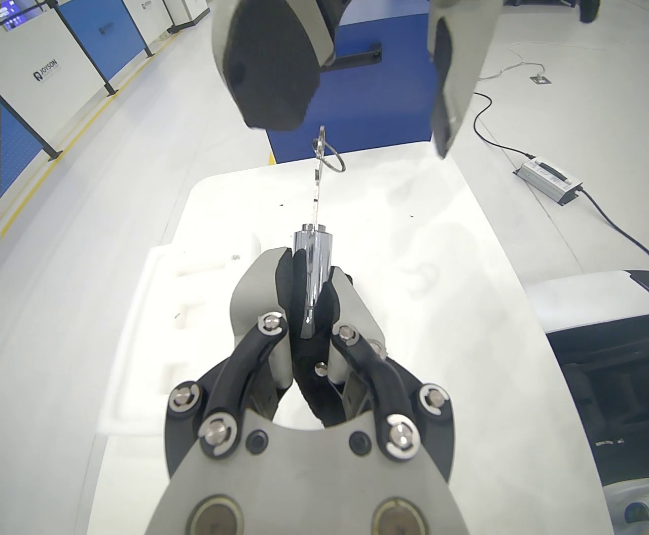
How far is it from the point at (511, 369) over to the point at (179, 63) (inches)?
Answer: 184.6
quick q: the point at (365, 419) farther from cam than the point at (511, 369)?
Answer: nope
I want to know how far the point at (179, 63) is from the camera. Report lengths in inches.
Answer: 125.7
